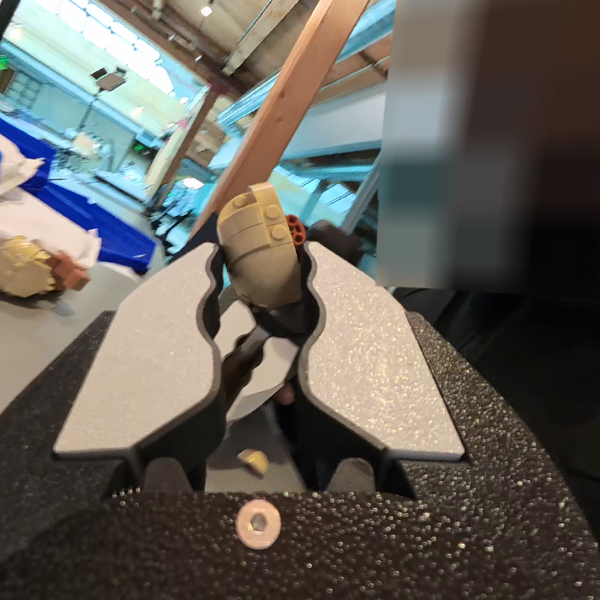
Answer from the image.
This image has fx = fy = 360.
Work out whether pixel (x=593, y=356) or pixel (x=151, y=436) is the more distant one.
pixel (x=593, y=356)
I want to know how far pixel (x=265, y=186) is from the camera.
approx. 12.9 centimeters
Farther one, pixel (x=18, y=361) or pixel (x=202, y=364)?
pixel (x=18, y=361)
